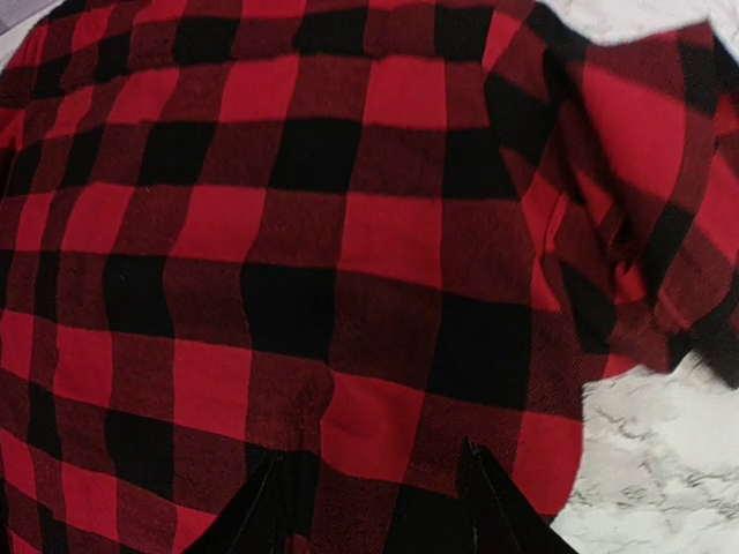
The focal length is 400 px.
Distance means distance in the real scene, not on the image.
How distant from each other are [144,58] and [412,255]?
208 millimetres

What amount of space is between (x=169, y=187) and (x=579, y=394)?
20.7 centimetres

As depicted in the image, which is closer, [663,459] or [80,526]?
[663,459]

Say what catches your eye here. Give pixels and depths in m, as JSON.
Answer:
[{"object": "red-and-black checked flannel shirt", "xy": [348, 231], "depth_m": 0.167}]

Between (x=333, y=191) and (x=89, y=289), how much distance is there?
0.458ft

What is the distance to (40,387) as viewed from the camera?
174mm

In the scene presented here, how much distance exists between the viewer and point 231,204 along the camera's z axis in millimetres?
175

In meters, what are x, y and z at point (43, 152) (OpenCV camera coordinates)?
(-0.223, -0.085, 0.209)

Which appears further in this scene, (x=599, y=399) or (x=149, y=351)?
(x=149, y=351)

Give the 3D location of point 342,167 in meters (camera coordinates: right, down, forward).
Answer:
(-0.008, -0.047, 0.173)

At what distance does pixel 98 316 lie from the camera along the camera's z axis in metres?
0.174

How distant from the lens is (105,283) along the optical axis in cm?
17.6

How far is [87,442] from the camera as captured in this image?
0.162m

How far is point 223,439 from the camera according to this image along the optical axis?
0.510 ft

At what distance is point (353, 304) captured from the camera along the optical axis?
0.529 ft

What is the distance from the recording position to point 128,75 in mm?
203

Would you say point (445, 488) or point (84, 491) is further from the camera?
point (84, 491)

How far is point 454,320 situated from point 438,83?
11.3cm
